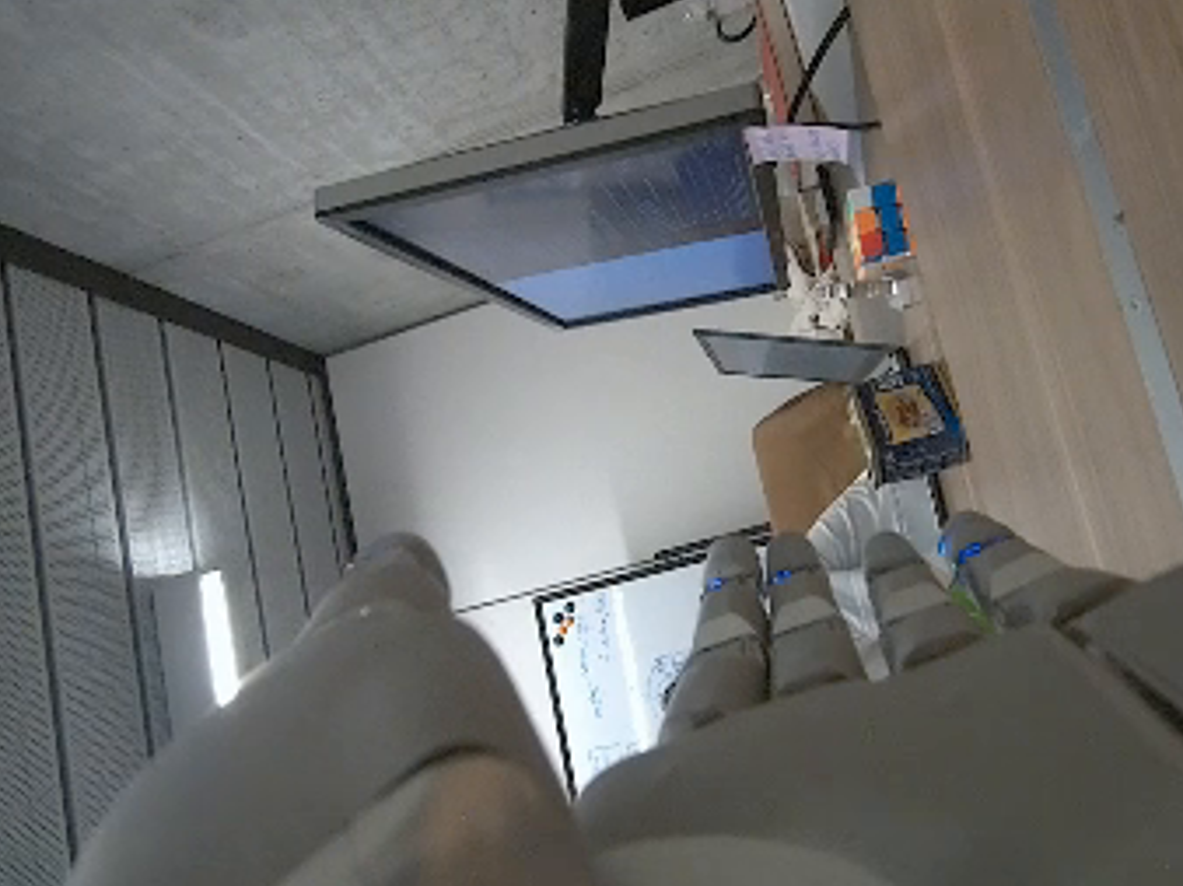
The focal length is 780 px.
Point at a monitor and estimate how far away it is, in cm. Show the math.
Pixel: (565, 218)
Endpoints: (416, 261), (772, 185)
Span in pixels = √((772 - 416)² + (261 - 185)²) = 364 px
Real span ≈ 35.7 cm
Distance from the camera = focal length · real span / span in pixels = 780 · 35.7 / 364 = 76.5 cm
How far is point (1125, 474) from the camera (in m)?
0.286
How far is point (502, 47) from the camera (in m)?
1.485
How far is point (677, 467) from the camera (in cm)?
236.7
